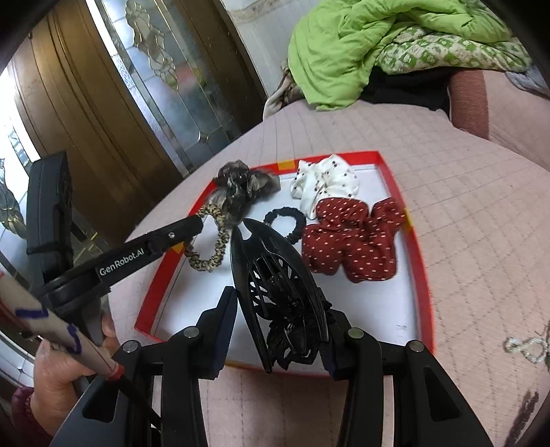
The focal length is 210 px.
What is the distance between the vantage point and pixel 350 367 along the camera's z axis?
0.06 metres

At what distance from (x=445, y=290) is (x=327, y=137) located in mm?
350

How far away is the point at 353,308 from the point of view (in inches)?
5.94

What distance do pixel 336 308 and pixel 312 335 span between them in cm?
6.6

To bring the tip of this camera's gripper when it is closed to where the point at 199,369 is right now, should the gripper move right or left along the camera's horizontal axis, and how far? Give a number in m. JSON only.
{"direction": "left", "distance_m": 0.028}

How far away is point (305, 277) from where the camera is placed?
0.359ft

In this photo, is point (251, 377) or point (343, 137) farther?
point (343, 137)

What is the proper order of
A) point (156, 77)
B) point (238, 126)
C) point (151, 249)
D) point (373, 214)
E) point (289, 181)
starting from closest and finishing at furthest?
point (151, 249), point (373, 214), point (289, 181), point (156, 77), point (238, 126)

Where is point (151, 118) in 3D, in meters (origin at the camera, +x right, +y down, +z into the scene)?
(-0.465, -0.463, 0.630)

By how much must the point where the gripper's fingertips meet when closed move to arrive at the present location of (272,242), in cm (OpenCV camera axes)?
(-0.1, -3.3, 0.3)

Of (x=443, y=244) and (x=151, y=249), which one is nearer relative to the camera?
(x=151, y=249)

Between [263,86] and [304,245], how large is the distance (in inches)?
40.95

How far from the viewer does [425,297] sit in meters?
0.12

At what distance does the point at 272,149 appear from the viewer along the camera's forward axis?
420 millimetres

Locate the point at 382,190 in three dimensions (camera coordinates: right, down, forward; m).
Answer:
(0.136, -0.057, 0.229)

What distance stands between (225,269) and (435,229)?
0.23 metres

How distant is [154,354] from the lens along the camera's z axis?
0.07m

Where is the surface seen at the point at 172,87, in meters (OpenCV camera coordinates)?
(-0.401, -0.609, 0.630)

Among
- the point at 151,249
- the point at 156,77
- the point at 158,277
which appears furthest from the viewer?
the point at 156,77

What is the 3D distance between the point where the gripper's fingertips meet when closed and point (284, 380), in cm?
7.3

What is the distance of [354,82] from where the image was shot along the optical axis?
40.3 centimetres

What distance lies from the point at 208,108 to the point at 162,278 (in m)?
0.84

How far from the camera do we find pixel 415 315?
12.6 cm

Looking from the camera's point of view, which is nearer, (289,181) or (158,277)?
(158,277)

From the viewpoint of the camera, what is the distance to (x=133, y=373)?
0.165 ft

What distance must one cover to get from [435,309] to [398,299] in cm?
3.8

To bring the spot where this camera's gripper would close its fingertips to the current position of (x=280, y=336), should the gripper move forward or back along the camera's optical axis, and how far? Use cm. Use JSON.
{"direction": "back", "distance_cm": 2.2}
